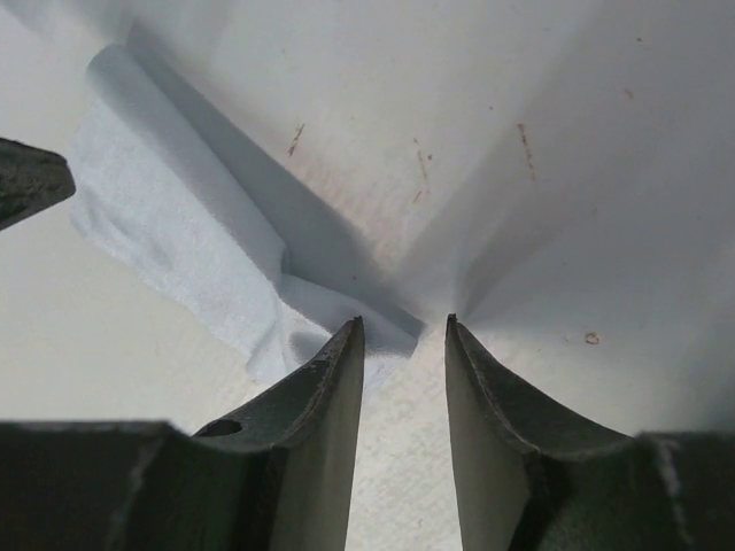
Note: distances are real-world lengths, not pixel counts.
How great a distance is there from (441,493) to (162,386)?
12.3 centimetres

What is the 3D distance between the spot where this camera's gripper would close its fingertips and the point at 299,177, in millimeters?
57

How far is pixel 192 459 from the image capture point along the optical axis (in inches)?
1.51

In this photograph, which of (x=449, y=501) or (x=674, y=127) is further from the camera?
(x=449, y=501)

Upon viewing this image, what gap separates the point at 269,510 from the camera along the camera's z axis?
0.054 meters

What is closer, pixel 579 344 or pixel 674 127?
pixel 674 127

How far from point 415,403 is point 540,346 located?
0.050 m

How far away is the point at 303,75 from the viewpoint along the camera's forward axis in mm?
140

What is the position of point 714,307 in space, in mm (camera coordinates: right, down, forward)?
(93, 8, 124)

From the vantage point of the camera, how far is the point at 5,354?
0.244 metres

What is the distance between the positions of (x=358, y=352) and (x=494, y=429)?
0.070 meters

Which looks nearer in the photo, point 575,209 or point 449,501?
point 575,209

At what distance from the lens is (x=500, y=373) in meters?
0.098

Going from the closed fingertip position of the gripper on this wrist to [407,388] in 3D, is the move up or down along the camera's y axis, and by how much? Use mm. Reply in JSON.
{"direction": "down", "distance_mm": 22}

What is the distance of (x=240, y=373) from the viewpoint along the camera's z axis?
7.71 inches

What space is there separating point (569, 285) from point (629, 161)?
0.122 feet

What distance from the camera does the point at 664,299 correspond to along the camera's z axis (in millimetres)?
128

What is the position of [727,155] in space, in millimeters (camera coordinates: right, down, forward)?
(86, -29, 110)

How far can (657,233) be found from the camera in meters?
0.123

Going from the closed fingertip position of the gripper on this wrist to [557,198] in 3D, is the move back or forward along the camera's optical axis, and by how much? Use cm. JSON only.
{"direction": "back", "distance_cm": 2.1}

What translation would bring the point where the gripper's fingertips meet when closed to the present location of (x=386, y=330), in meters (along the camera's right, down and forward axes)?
(-0.005, 0.001, 0.013)

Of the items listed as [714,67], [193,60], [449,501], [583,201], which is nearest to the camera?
[714,67]

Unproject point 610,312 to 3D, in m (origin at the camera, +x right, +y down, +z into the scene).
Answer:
(0.069, 0.011, 0.135)

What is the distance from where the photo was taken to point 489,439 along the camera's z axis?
70mm

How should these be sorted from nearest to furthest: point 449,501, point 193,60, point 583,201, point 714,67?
point 714,67 < point 583,201 < point 193,60 < point 449,501

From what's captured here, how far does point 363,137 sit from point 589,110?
6.1 centimetres

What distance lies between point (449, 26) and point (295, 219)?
72 mm
